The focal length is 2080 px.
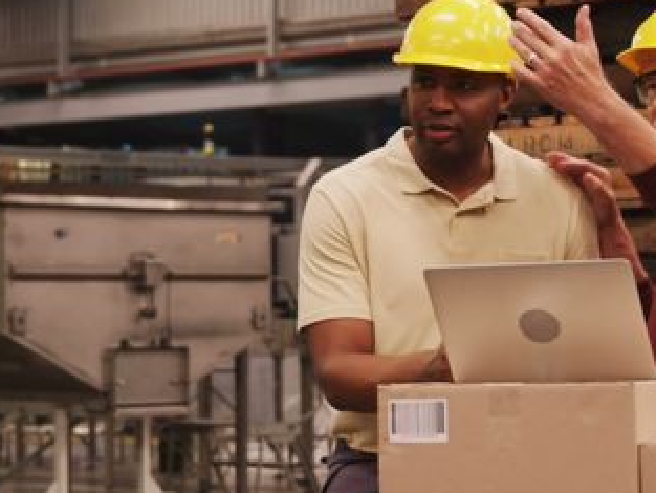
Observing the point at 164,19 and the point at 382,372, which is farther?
the point at 164,19

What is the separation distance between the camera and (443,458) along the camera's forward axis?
376 cm

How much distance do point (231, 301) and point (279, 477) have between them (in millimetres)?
5059

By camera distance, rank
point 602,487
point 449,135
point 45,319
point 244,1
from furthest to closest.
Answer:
point 244,1
point 45,319
point 449,135
point 602,487

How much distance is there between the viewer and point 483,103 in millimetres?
4341

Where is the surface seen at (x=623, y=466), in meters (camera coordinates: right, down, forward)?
(0.51, 0.38, 3.61)

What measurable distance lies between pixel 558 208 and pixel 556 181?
7 cm

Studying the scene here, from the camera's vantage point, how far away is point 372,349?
4.28m

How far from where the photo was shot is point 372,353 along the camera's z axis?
4273 mm

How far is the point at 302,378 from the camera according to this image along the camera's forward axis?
1601cm

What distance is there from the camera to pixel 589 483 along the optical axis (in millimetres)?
3629

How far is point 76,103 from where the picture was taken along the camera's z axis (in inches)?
1097

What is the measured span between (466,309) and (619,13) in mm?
4097

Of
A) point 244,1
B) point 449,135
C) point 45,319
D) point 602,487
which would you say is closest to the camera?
point 602,487

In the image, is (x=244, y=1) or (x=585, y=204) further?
(x=244, y=1)

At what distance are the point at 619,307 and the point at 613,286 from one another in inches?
1.8

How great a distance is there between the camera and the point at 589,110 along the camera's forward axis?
3.95 meters

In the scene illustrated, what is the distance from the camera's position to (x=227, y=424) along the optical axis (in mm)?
12731

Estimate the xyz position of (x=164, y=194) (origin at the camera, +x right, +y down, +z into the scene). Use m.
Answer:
(-0.94, -0.30, 11.90)

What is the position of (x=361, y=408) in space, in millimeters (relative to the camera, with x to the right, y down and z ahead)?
(68, 327, 4209)

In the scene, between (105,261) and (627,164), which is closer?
(627,164)

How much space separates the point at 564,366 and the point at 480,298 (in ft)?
0.62

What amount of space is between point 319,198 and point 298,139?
24.4m
